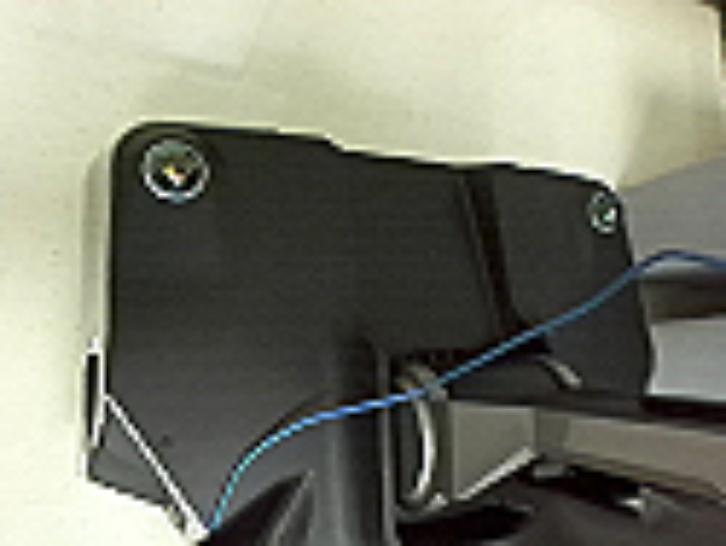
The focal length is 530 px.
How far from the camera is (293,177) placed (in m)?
0.522

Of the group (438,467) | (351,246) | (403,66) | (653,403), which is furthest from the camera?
(403,66)

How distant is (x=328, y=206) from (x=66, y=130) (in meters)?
0.415

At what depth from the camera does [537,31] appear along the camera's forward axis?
1095 mm

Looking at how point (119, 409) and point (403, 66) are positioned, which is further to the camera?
point (403, 66)

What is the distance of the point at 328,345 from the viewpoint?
48.9 cm

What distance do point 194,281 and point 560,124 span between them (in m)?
0.899

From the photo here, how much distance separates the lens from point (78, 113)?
28.19 inches

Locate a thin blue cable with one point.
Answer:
[508, 345]

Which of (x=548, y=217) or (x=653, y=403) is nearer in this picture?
(x=653, y=403)

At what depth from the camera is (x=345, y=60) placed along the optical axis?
90.3 centimetres

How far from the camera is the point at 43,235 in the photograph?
685mm

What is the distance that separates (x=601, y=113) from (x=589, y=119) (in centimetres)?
4.1

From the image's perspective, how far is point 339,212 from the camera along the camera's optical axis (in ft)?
1.742

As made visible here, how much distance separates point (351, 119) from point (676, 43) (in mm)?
966

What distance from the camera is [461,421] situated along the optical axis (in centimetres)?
39.5

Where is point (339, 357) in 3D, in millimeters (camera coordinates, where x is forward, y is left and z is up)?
(485, 21, -77)

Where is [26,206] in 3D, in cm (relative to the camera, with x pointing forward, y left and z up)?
(68.2, 42.5, 8.4)
